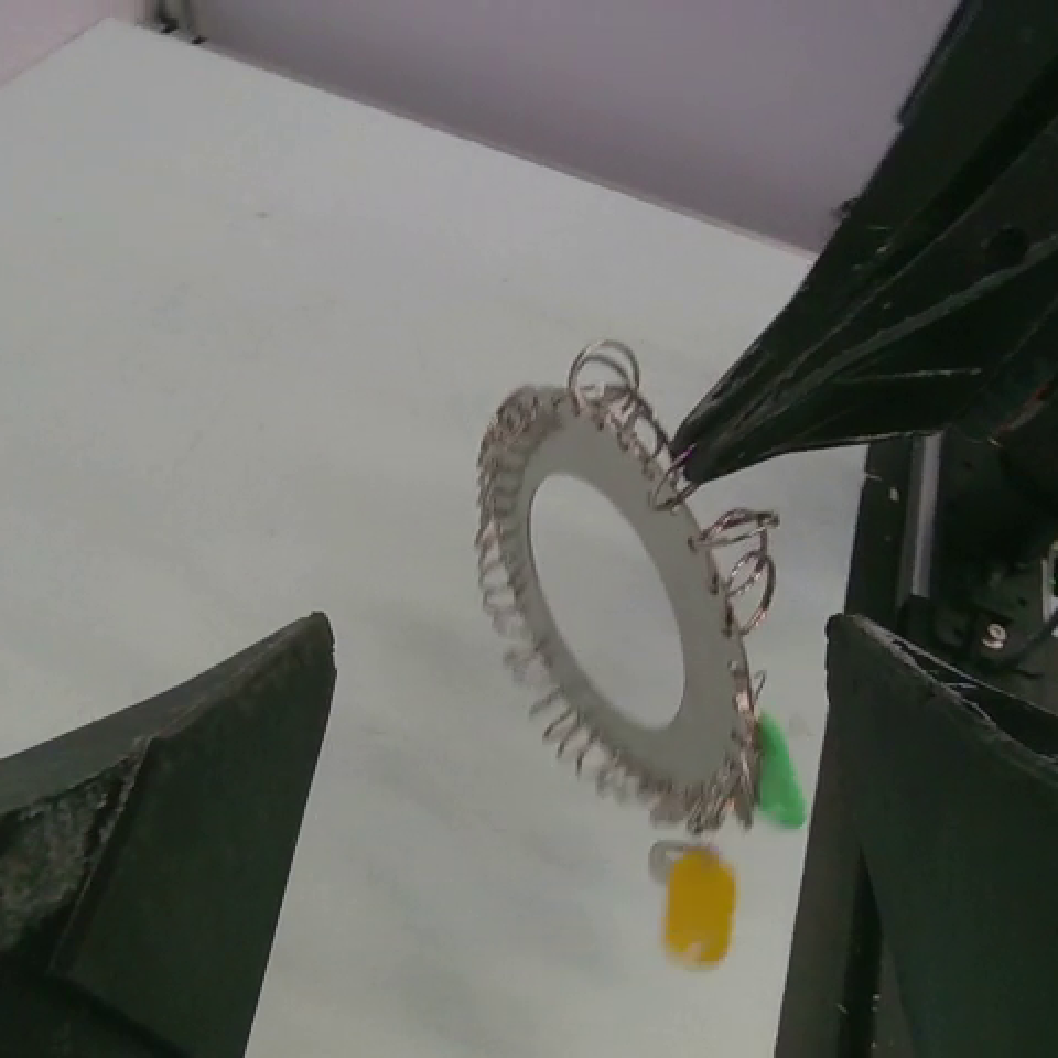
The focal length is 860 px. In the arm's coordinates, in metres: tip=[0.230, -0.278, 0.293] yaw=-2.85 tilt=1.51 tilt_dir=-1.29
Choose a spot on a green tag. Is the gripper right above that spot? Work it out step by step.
Green tag: pixel (781, 814)
Spot straight below the gripper: (479, 954)
Offset right in the picture ≈ 0.147 m
Offset up in the picture ≈ 0.069 m
Picture right, in the arm's axes = (cos(yaw), sin(yaw)) = (cos(-2.85), sin(-2.85)) = (-0.958, -0.287)
Picture up, in the arm's axes = (-sin(yaw), cos(yaw)) = (0.287, -0.958)
Move = offset right × picture right + offset up × picture up = 0.147 × (-0.958, -0.287) + 0.069 × (0.287, -0.958) = (-0.121, -0.108) m
Goal = tip + move = (0.230, -0.278) + (-0.121, -0.108) = (0.109, -0.386) m
Length of the move = √((-0.121)² + (-0.108)²) = 0.162 m
Lined up (within 0.02 m)? 0.162 ≥ 0.02, so no
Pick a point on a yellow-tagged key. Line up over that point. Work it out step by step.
Yellow-tagged key: pixel (702, 887)
Spot straight below the gripper: (479, 954)
Offset right in the picture ≈ 0.103 m
Offset up in the picture ≈ 0.032 m
Picture right, in the arm's axes = (cos(yaw), sin(yaw)) = (cos(-2.85), sin(-2.85)) = (-0.958, -0.287)
Picture up, in the arm's axes = (-sin(yaw), cos(yaw)) = (0.287, -0.958)
Move = offset right × picture right + offset up × picture up = 0.103 × (-0.958, -0.287) + 0.032 × (0.287, -0.958) = (-0.089, -0.060) m
Goal = tip + move = (0.230, -0.278) + (-0.089, -0.060) = (0.141, -0.338) m
Length of the move = √((-0.089)² + (-0.060)²) = 0.107 m
Lined up already (within 0.02 m)? 0.107 ≥ 0.02, so no
